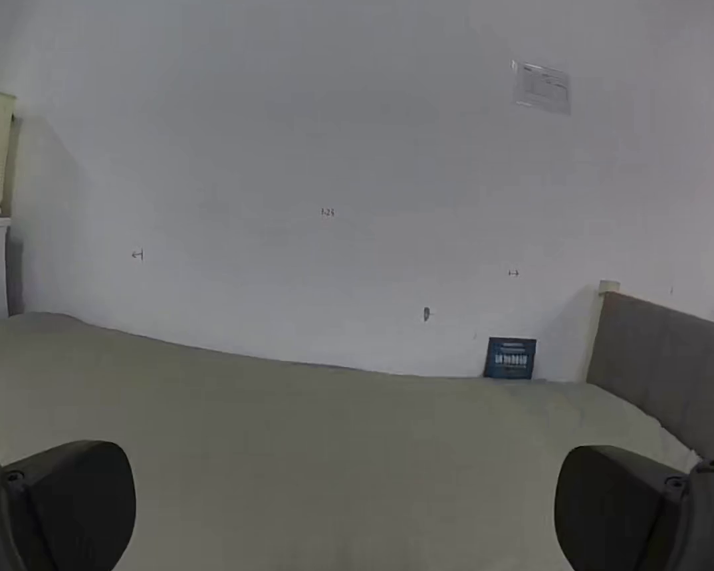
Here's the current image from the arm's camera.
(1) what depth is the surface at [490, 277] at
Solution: Roughly 1158 mm
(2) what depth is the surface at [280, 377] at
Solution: Roughly 1005 mm
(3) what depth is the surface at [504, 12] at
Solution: Roughly 1012 mm
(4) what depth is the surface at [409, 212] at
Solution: Roughly 1127 mm
